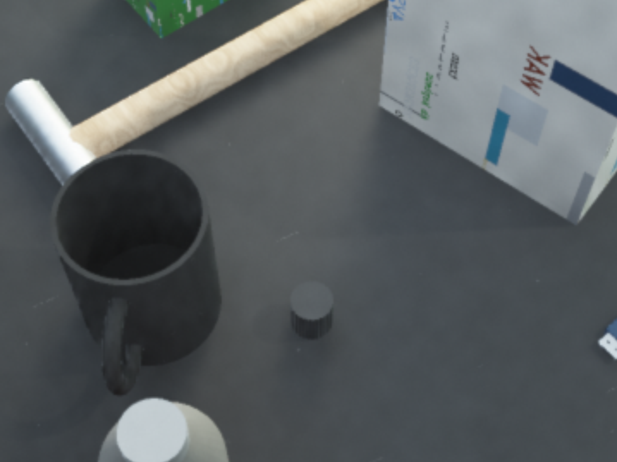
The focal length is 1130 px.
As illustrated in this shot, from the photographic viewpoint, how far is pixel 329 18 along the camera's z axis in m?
0.756

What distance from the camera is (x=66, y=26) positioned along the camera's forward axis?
77.7 centimetres

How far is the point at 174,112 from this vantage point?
724 mm

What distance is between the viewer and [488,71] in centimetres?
64.2

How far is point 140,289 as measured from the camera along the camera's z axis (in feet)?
1.870

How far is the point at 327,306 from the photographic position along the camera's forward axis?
2.106 ft
